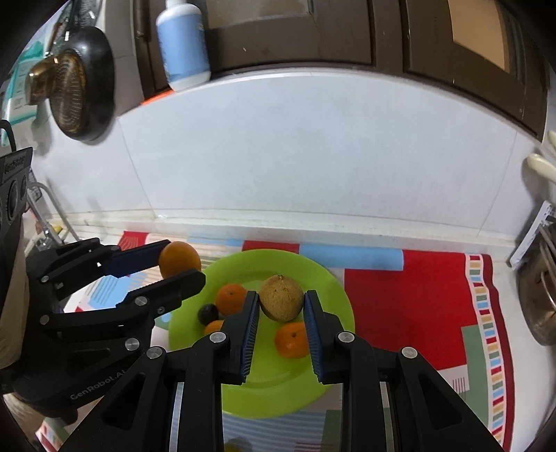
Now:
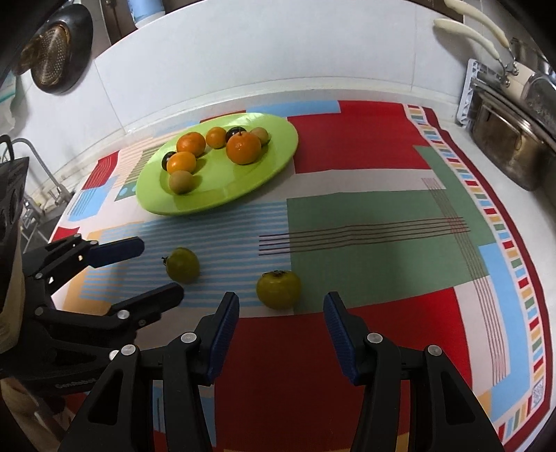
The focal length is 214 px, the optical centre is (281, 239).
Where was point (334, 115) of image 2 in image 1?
[395, 274]
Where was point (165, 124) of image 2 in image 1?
[202, 230]
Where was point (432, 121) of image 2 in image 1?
[487, 277]
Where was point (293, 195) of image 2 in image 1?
[334, 407]
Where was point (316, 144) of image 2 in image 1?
[370, 330]
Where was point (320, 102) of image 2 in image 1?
[384, 251]
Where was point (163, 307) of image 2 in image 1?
on the gripper
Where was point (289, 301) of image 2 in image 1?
out of view
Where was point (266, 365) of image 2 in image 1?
out of view
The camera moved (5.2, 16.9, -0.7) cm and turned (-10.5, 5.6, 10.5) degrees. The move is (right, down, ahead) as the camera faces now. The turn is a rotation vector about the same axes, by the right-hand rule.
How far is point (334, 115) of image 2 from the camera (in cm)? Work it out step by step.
In image 1: (395, 274)
Lens distortion: too large to triangulate
Depth ~ 29.0 cm
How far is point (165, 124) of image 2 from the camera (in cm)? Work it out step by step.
In image 1: (202, 230)
Lens distortion: too large to triangulate
Depth ~ 32.2 cm
